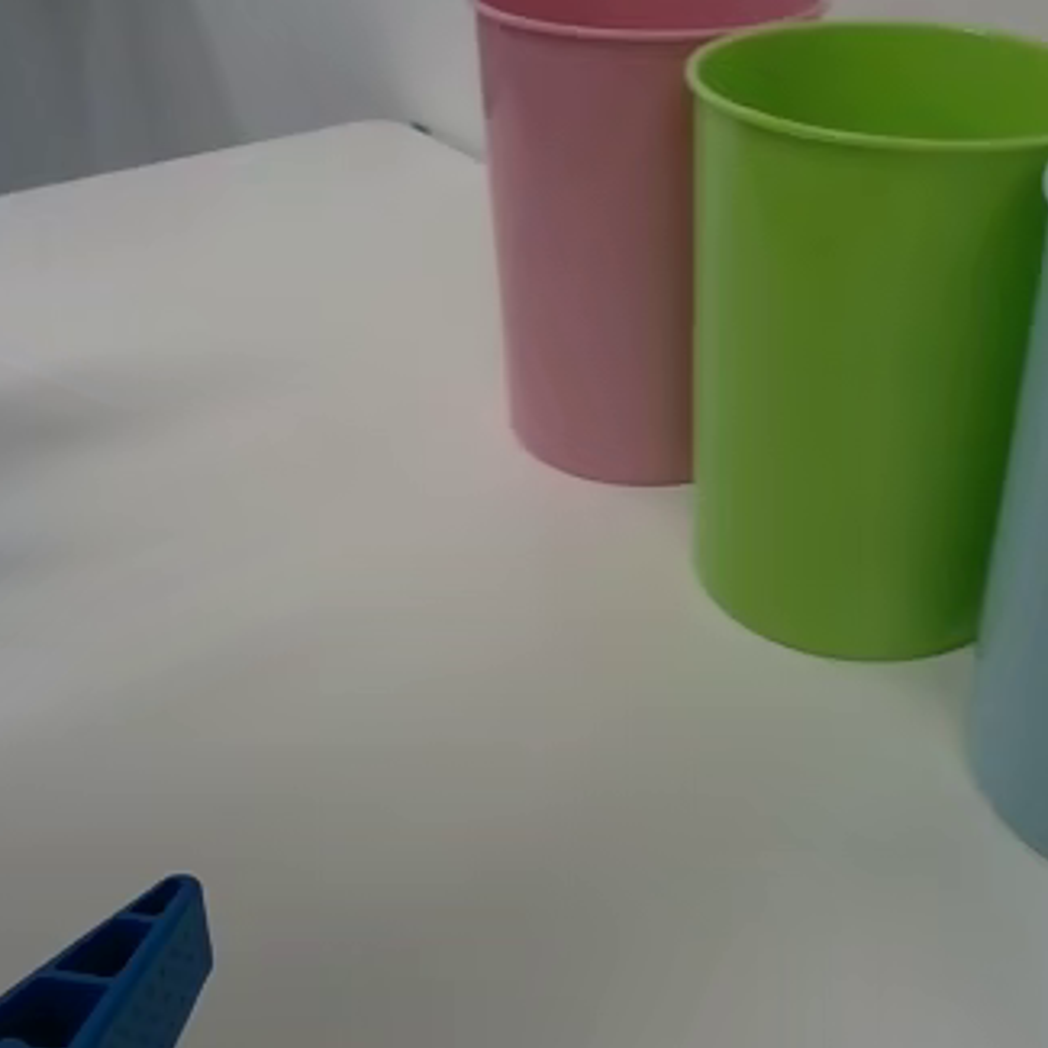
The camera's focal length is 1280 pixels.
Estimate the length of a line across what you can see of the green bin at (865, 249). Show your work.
True size ≈ 26.1 cm
Edges: (912, 24), (912, 656)
Size in the image = 656 - 24 = 632 px
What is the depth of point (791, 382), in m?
0.466
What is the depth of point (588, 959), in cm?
41.0
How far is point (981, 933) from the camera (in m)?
0.419
